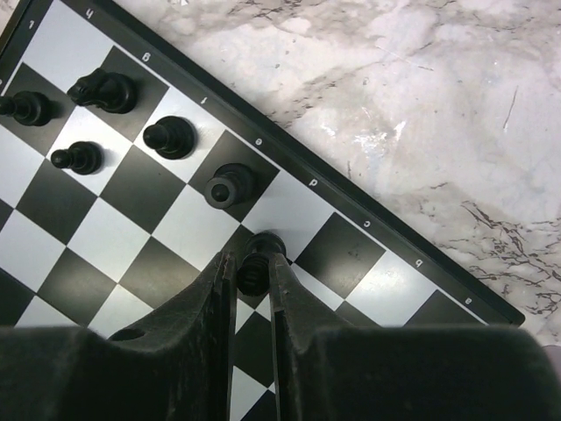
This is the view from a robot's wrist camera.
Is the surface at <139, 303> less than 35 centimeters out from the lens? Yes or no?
Yes
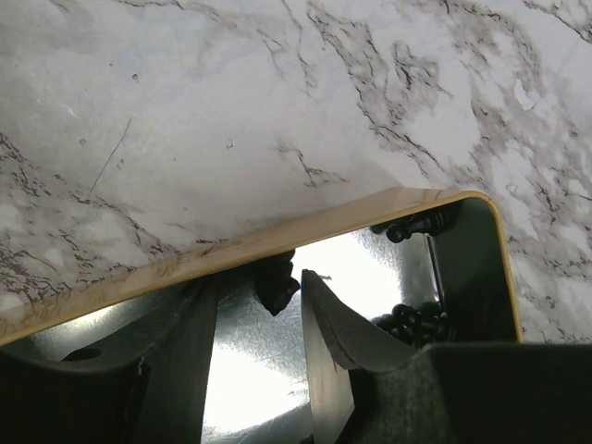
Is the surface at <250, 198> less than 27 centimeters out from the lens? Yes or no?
Yes
